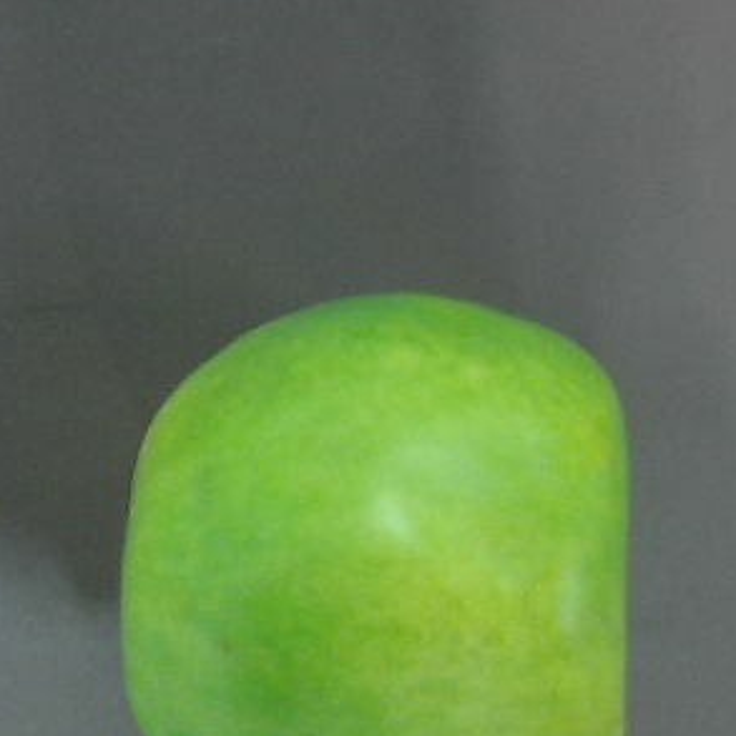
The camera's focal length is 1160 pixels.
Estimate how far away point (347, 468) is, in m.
0.152
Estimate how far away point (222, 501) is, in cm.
15.4
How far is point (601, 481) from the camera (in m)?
0.166
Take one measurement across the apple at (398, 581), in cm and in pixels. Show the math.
Physical span ≈ 7.2 cm
Endpoints: (124, 581), (624, 581)
Span in the image = 624 - 124 = 500 px
